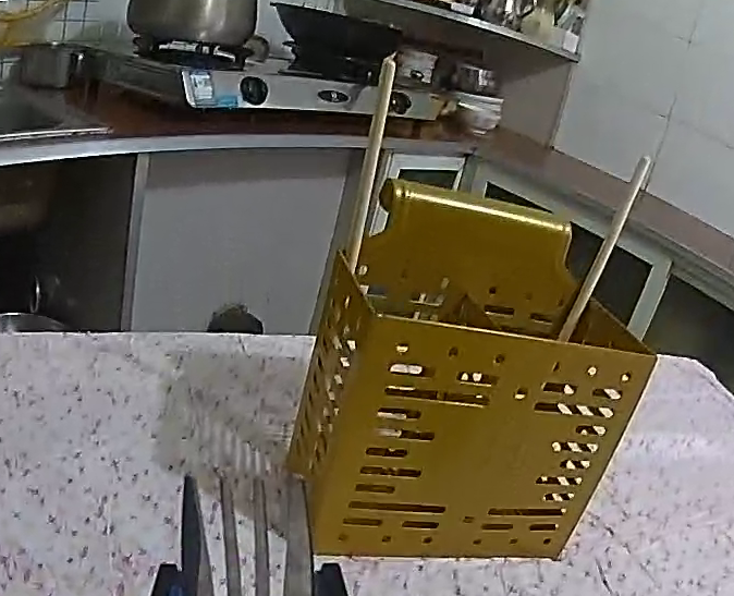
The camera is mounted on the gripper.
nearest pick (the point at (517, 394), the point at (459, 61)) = The point at (517, 394).
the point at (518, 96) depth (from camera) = 2.1 m.
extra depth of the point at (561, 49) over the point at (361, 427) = 1.6 m.
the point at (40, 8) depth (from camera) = 1.2 m.
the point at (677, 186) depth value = 1.8 m.
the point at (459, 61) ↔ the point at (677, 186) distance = 0.8 m.
